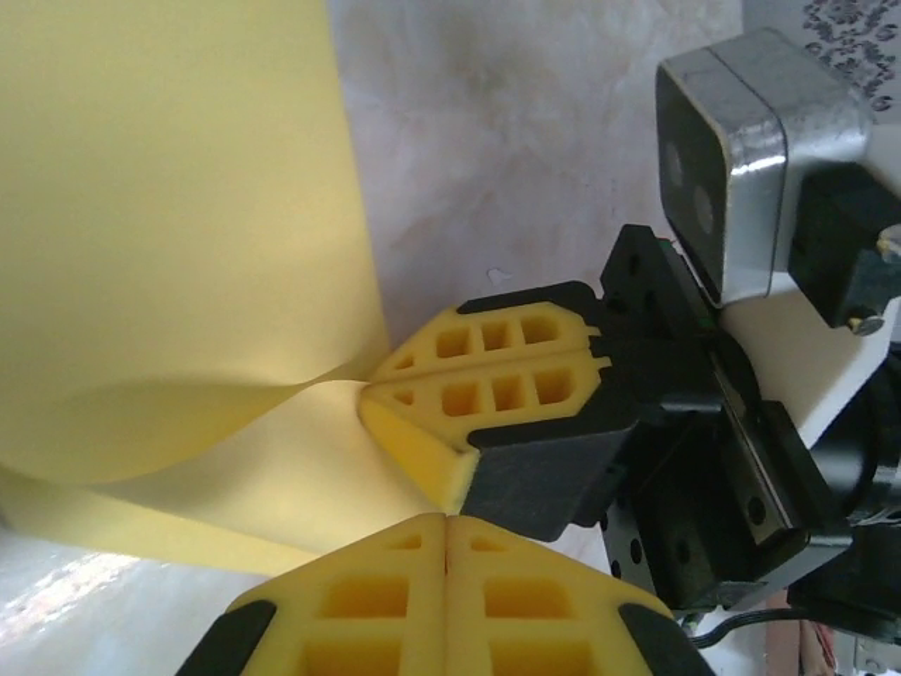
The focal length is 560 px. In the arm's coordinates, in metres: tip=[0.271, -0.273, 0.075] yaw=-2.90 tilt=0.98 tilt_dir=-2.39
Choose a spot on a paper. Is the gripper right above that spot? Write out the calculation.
Paper: at (169, 211)
Going straight down, the gripper lands at: (251, 483)
Error right in the picture ≈ -0.017 m
Error up in the picture ≈ 0.060 m
Picture right, in the arm's axes = (cos(yaw), sin(yaw)) = (cos(-2.90), sin(-2.90)) = (-0.971, -0.239)
Picture up, in the arm's axes = (-sin(yaw), cos(yaw)) = (0.239, -0.971)
Move = error right × picture right + error up × picture up = -0.017 × (-0.971, -0.239) + 0.060 × (0.239, -0.971) = (0.031, -0.054) m
Goal = tip + move = (0.271, -0.273) + (0.031, -0.054) = (0.302, -0.327) m
Distance to move = √(0.031² + (-0.054)²) = 0.062 m
Lined up (within 0.02 m)? 0.062 ≥ 0.02, so no
